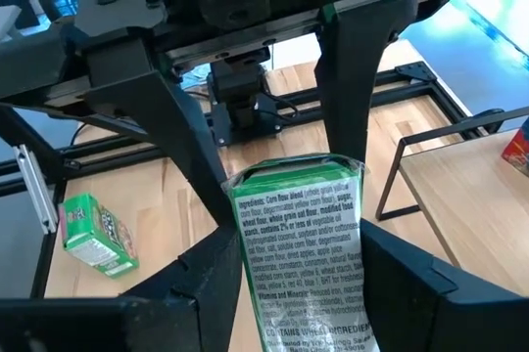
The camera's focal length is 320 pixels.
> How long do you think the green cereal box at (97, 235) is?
roughly 5.3 inches
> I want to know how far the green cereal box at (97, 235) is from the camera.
roughly 15.7 inches
